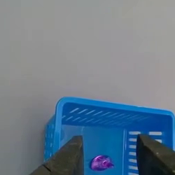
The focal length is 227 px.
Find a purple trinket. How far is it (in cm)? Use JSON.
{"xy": [102, 162], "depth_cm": 21.7}
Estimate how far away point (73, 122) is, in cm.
20.3
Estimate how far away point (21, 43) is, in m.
0.196
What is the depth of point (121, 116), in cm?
19.1
